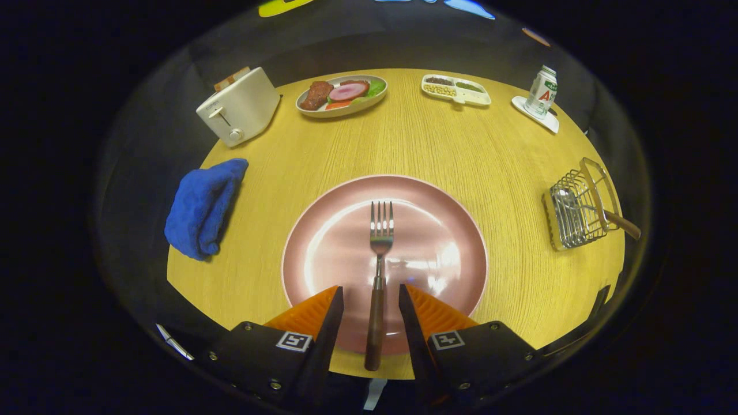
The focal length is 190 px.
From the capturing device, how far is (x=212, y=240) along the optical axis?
19.9cm

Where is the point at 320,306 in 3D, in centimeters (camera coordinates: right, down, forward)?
(-3.6, 7.1, 11.1)

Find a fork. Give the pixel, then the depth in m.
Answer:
[377,271], 0.175 m

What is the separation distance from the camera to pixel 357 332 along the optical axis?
14.6 centimetres

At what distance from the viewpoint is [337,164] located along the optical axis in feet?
0.79

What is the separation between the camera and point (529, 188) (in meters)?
0.20

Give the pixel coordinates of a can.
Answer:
(542, 90)

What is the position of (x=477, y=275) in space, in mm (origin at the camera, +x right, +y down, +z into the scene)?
(98, 66, 152)

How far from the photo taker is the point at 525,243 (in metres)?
0.17

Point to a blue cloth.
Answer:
(201, 207)

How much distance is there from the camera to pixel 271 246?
0.20 meters

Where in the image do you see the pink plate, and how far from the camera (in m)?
(438, 230), 0.184 m

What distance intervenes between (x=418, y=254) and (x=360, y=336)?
0.11m

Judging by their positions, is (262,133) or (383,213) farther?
(262,133)

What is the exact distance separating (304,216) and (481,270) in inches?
7.29

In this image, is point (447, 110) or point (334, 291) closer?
point (334, 291)

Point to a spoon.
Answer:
[620, 219]

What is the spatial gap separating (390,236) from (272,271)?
0.14 metres

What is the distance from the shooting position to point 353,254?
0.19 metres

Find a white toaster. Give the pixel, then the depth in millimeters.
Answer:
[237,106], 213 millimeters

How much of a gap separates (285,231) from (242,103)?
0.930ft

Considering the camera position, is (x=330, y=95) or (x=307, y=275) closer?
(x=307, y=275)

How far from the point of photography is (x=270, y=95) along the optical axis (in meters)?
0.30
